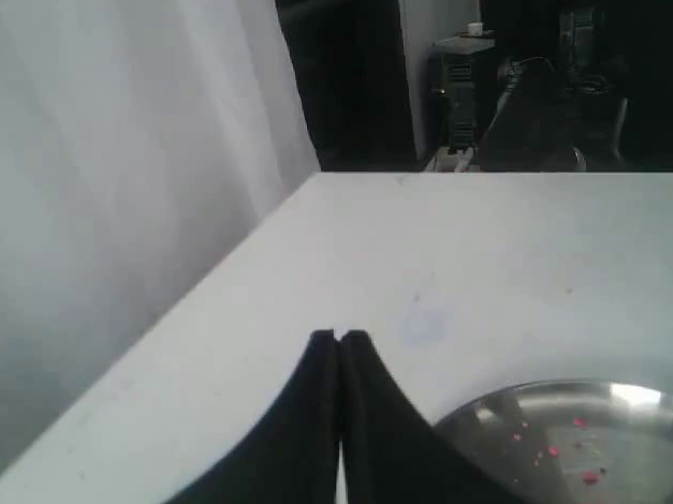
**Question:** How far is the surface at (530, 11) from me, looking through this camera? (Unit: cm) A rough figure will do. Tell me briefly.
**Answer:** The distance from the camera to the surface at (530, 11) is 229 centimetres.

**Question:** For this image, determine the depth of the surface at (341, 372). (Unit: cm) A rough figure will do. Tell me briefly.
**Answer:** The range from the camera to the surface at (341, 372) is 10 centimetres.

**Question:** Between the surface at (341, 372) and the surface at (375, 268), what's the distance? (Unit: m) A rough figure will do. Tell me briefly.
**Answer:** Measured point to point, the surface at (341, 372) and the surface at (375, 268) are 0.47 metres apart.

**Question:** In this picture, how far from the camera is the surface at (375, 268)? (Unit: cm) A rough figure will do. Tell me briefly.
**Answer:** Measured from the camera, the surface at (375, 268) is 57 centimetres away.

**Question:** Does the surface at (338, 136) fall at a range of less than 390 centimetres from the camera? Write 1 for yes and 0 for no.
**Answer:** 1

